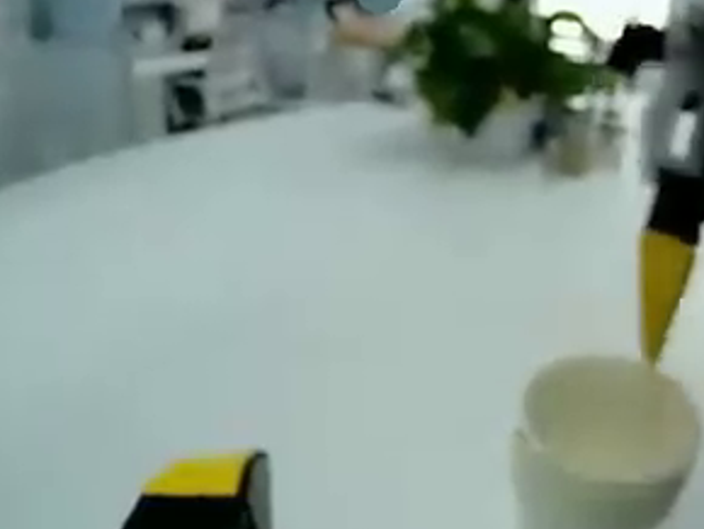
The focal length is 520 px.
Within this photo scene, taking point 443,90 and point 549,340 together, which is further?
point 443,90

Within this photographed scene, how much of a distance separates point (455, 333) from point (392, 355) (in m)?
0.06

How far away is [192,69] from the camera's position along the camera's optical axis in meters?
2.56

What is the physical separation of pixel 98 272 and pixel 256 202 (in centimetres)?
24.9

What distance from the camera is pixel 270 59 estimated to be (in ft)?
8.42

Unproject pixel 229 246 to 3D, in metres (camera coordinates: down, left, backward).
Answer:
(-0.019, 0.145, -0.590)

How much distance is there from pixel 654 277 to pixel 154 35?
5044mm

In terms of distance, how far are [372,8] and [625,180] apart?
121.3 cm

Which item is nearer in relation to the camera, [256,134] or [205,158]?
[205,158]

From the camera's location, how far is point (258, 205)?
702 mm

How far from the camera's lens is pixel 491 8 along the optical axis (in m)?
0.76

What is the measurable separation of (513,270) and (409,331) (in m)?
0.15

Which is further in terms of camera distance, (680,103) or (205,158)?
(205,158)

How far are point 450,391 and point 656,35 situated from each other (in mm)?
270

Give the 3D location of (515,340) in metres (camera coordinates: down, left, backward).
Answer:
(0.063, -0.131, -0.401)

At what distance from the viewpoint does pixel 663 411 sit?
6.89 inches

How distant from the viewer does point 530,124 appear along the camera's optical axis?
2.690 ft

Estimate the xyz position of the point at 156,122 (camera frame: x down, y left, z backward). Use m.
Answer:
(-0.739, 1.152, -2.697)

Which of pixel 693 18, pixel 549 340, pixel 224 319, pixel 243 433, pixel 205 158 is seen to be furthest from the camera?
pixel 205 158

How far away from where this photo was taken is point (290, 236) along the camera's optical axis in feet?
1.99

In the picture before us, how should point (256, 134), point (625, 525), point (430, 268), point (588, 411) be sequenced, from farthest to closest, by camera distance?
point (256, 134) → point (430, 268) → point (588, 411) → point (625, 525)

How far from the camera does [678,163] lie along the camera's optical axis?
149 millimetres

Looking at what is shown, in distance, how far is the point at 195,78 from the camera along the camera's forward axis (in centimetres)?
258.1
